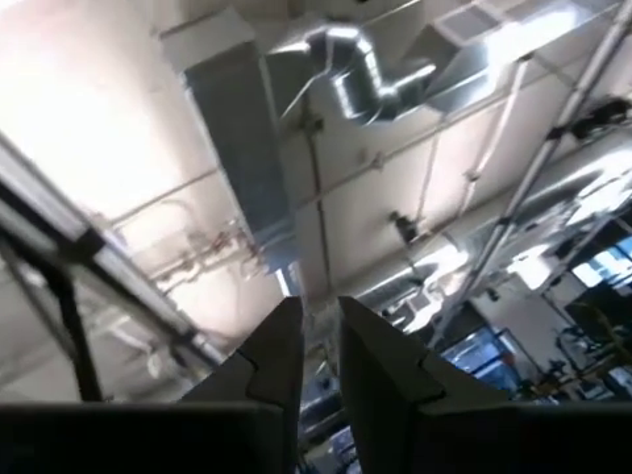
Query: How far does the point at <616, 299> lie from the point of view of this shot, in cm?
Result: approximately 491.5 centimetres
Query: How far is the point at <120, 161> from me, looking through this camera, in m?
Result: approximately 2.032 metres
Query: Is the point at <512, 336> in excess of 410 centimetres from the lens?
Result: yep
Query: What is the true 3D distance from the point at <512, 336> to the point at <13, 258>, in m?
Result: approximately 5.812 metres
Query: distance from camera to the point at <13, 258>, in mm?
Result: approximately 878 millimetres
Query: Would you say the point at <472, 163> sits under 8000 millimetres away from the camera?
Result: yep
